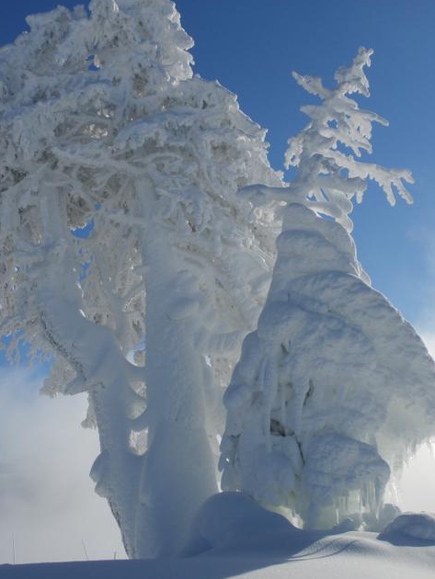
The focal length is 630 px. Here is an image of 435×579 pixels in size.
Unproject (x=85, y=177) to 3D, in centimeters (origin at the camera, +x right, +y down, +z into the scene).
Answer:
(-262, -222, 1241)

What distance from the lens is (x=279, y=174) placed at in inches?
459

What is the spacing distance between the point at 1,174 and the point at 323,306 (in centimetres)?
668

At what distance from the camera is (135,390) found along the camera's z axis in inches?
432

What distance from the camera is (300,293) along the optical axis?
324 inches

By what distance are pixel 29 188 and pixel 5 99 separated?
6.25 ft

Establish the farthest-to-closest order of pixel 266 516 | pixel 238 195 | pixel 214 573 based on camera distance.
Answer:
pixel 238 195 → pixel 266 516 → pixel 214 573

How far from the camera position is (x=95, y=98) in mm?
11045

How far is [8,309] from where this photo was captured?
12726 mm

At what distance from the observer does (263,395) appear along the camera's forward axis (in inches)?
310

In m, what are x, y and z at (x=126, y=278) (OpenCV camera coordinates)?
(-1.88, -0.22, 13.00)

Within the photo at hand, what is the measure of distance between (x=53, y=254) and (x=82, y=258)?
2.16m

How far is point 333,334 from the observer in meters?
7.66

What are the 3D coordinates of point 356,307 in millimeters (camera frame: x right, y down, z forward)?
(1731, 223, 7923)

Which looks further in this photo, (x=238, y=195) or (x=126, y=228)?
(x=126, y=228)

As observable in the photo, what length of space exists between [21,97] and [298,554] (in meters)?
8.88

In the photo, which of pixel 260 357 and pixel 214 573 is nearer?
pixel 214 573

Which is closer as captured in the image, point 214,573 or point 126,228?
point 214,573

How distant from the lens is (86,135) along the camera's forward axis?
12.0 metres

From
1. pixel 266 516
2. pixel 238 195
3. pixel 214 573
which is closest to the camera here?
pixel 214 573

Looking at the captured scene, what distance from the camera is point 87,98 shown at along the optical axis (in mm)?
10793

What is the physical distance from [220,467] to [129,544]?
2.33 m

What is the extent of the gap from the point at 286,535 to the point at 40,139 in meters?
7.74
